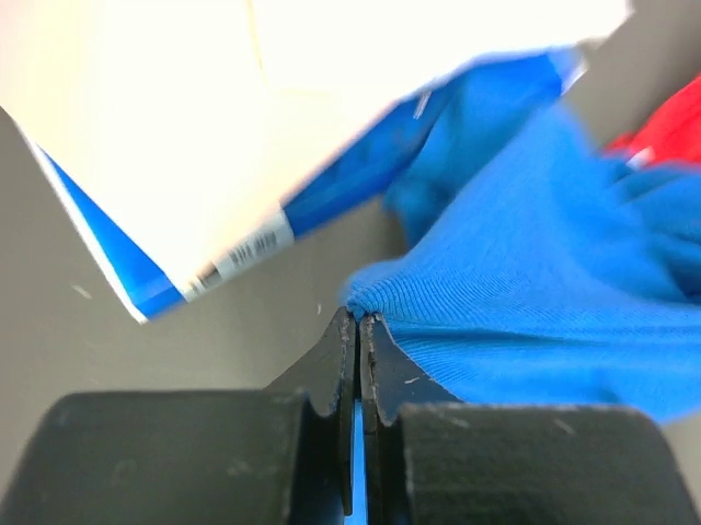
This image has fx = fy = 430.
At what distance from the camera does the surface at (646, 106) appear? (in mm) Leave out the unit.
323
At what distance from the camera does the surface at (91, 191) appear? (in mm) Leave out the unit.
199
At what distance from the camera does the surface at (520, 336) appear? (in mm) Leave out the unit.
170
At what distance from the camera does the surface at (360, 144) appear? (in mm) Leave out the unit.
258
